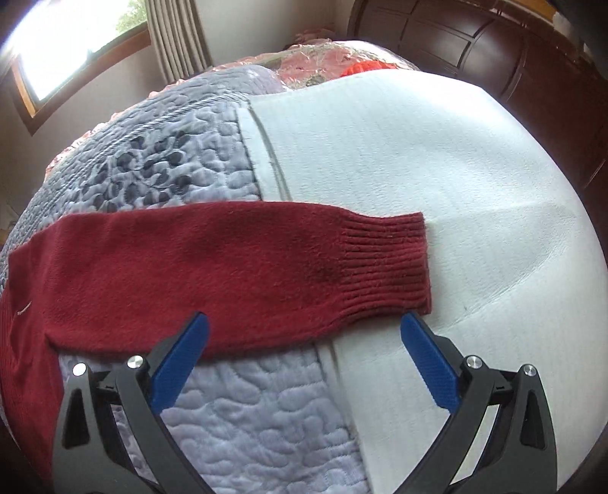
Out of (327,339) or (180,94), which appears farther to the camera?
(180,94)

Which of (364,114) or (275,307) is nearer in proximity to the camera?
(275,307)

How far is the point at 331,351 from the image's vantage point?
0.493 feet

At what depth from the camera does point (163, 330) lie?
0.140 m

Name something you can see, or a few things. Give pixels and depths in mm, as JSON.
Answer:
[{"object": "white sheet", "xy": [436, 160], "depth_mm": 175}]

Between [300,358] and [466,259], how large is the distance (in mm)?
138

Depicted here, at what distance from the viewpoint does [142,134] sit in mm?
202

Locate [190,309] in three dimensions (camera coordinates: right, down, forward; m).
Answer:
(-0.081, 0.043, 0.149)

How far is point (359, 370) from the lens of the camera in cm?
14.5

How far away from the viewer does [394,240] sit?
0.520 ft

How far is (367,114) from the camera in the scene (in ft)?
0.673

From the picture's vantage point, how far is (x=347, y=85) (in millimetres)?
223

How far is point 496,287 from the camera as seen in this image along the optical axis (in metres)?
0.127

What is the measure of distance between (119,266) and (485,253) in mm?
302

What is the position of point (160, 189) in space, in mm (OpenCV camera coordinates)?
(-142, -59, 193)

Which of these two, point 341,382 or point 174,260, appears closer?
point 341,382

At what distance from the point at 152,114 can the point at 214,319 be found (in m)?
0.256

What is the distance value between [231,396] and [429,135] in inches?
10.91
